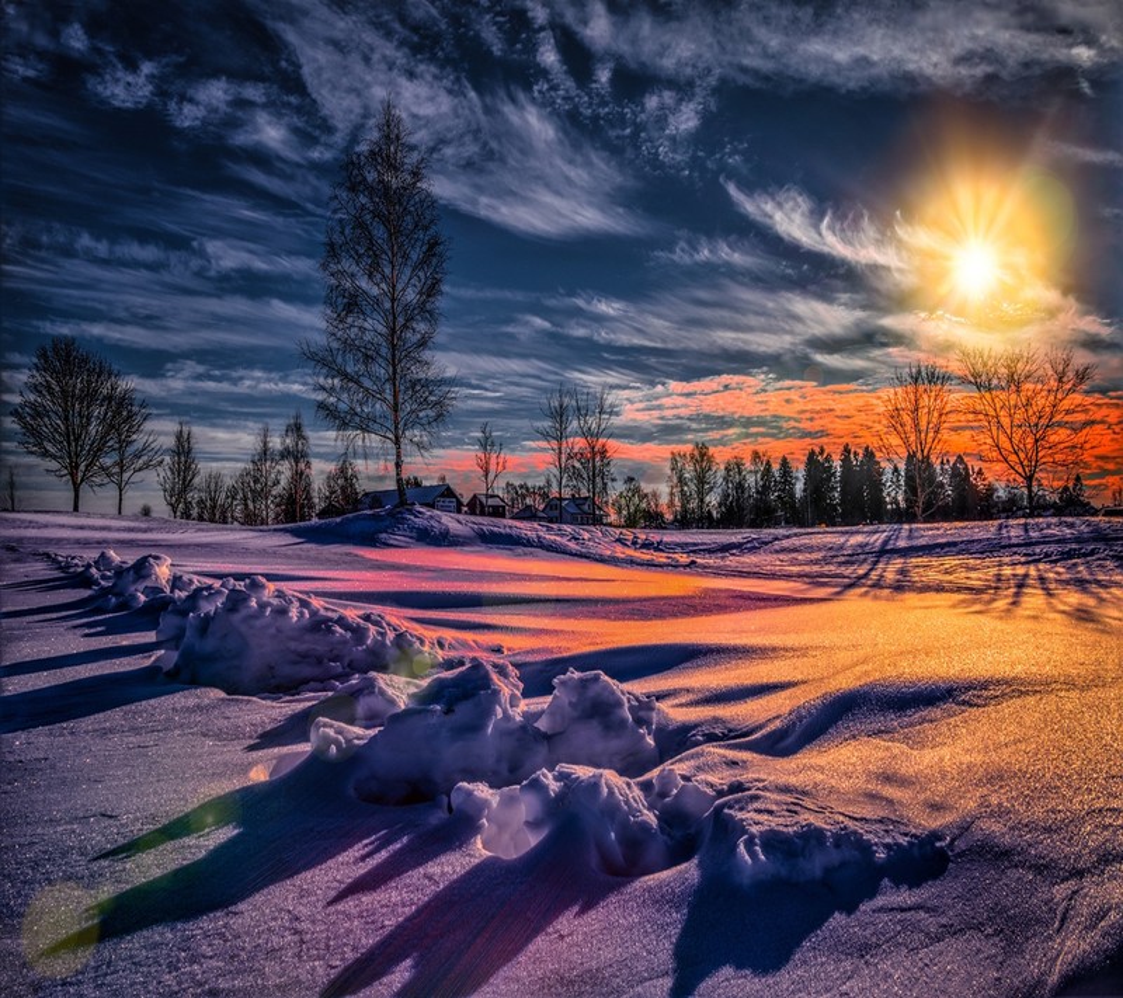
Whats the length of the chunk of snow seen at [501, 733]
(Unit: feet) 3.4 feet
